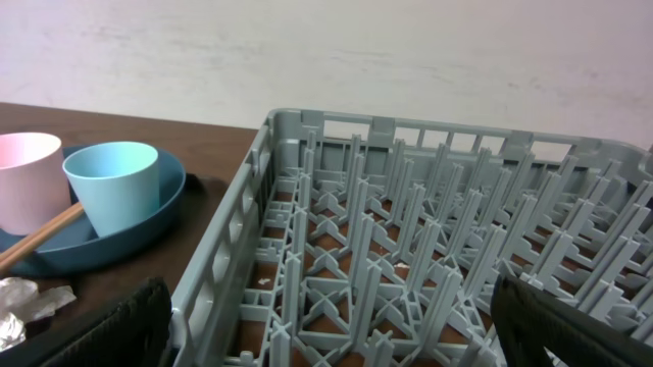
Q1. The spot at (156, 176) and the spot at (408, 106): which one is nearer to the camera?
1. the spot at (408, 106)
2. the spot at (156, 176)
A1. 2

Q2. The spot at (295, 172) and the spot at (530, 108): which one is nearer to the camera?
1. the spot at (530, 108)
2. the spot at (295, 172)
A2. 2

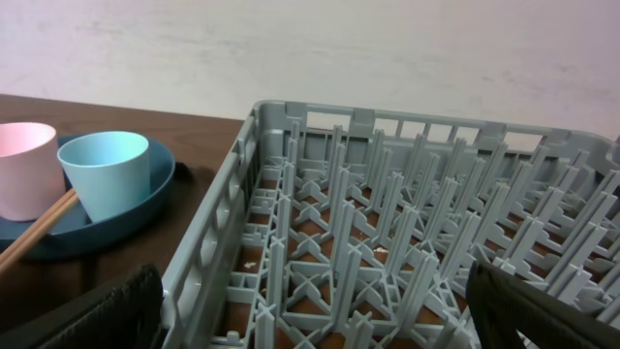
Q3. The spot at (271, 251) and the spot at (552, 124): which one is nearer to the camera?
1. the spot at (271, 251)
2. the spot at (552, 124)
A3. 1

Q4. The spot at (604, 297) and the spot at (187, 255): which one is nearer to the camera?
1. the spot at (604, 297)
2. the spot at (187, 255)
A4. 2

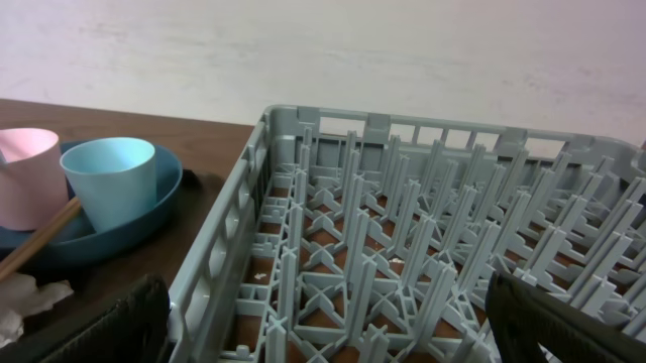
Q5. The spot at (163, 222) and the spot at (245, 133): which one is nearer to the camera?
1. the spot at (163, 222)
2. the spot at (245, 133)
A5. 1

Q6. The spot at (217, 192) and the spot at (528, 119): which one is nearer to the camera?
1. the spot at (217, 192)
2. the spot at (528, 119)
A6. 1

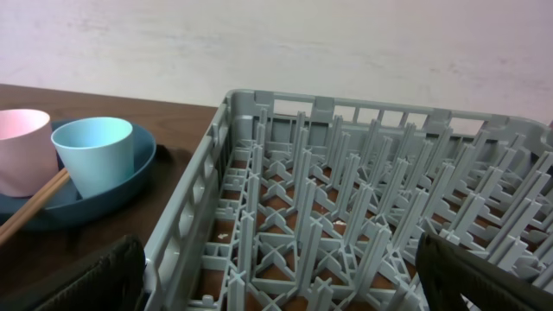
Q7. The spot at (178, 93) and the spot at (428, 39): which one is nearer to the camera?
1. the spot at (178, 93)
2. the spot at (428, 39)
A7. 2

Q8. The spot at (261, 291) and the spot at (238, 66): which one is nearer to the camera?
1. the spot at (261, 291)
2. the spot at (238, 66)
A8. 1

